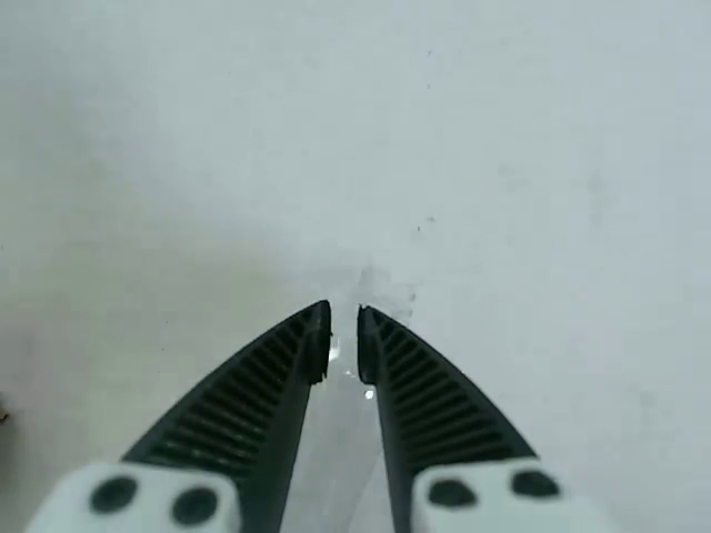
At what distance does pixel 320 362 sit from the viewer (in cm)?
12.7

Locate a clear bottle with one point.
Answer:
[350, 389]

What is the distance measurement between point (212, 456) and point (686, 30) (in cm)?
18.1

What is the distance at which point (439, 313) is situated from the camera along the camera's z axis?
0.589 ft

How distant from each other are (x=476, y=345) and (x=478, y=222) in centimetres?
4.5

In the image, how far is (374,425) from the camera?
0.190 m

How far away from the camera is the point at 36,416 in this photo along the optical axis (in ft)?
0.631

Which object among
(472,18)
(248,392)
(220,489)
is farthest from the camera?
(472,18)

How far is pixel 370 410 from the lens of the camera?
0.189 m

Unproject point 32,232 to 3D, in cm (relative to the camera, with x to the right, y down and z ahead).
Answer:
(-11.7, -1.2, 17.7)

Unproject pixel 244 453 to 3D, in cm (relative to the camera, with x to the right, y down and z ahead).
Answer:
(-2.1, 3.2, 8.7)

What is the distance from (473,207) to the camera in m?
0.171

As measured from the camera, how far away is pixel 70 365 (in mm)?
187

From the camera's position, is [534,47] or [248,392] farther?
[534,47]

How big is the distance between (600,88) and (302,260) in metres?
0.113

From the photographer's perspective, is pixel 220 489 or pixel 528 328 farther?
pixel 528 328

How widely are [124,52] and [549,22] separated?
13.6 cm

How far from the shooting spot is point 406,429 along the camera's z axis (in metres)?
0.095
